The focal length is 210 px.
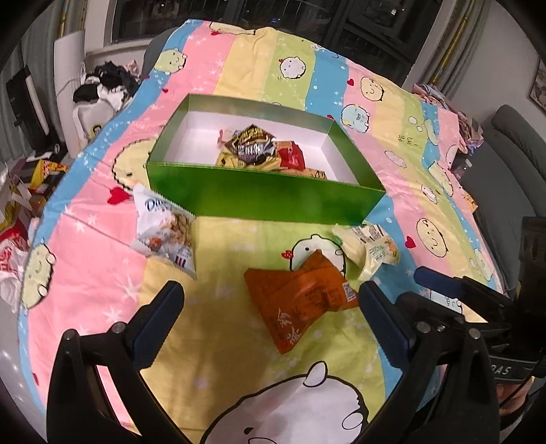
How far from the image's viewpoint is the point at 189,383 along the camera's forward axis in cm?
11.7

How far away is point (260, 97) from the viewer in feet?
1.544

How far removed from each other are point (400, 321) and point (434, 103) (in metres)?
1.002

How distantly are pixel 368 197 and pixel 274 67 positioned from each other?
0.451m

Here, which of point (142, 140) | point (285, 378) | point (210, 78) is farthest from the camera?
point (210, 78)

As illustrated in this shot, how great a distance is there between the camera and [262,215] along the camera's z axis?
0.239 meters

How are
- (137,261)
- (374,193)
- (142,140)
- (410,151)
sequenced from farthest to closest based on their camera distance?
(410,151) > (142,140) > (374,193) > (137,261)

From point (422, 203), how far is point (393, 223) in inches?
6.78

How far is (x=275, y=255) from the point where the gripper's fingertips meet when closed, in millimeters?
93

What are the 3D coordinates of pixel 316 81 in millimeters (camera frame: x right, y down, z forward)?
(121, -402, 489)

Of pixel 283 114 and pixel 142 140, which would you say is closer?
pixel 142 140

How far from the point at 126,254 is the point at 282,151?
23.0cm

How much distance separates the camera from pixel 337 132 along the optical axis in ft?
1.106

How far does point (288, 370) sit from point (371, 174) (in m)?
0.251

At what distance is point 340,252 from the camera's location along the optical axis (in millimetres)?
248

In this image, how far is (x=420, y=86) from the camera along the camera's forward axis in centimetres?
65.2

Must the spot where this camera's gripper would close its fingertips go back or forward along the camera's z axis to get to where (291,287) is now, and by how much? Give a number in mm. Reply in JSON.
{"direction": "forward", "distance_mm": 28}

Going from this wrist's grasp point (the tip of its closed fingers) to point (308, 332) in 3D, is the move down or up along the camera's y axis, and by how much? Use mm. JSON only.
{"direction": "down", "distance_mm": 66}

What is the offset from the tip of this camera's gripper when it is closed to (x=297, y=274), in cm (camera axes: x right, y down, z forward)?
(1.9, 0.6, 3.3)

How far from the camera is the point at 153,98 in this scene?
1.114 feet

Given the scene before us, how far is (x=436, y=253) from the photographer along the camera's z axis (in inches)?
11.90

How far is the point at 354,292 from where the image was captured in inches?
6.70

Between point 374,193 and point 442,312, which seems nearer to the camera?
point 442,312

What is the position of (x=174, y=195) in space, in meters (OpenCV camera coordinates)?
(-0.099, -0.028, 0.191)

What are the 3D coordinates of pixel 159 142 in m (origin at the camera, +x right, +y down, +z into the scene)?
(-0.117, -0.083, 0.179)

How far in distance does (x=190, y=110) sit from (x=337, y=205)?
0.277 metres

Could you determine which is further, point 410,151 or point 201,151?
point 410,151
